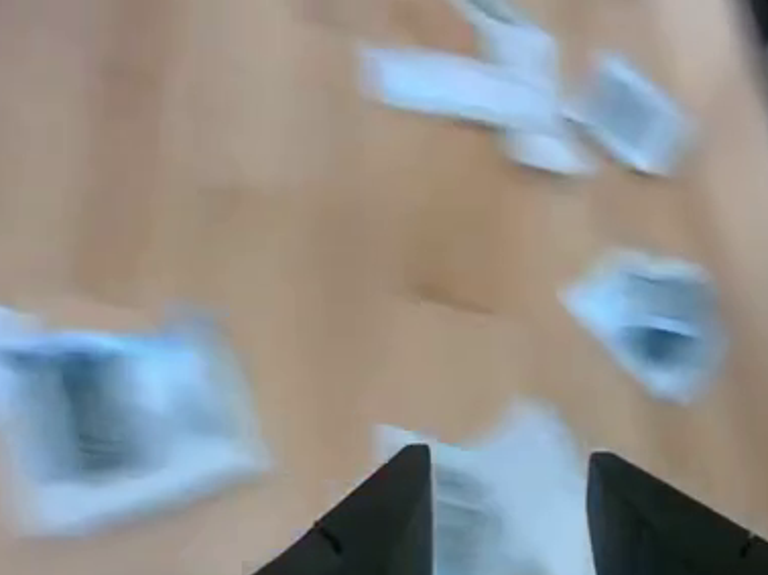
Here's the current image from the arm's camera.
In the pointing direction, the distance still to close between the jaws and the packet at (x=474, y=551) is 71mm.
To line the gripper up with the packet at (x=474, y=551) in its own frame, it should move 6mm to the left and 66mm down.
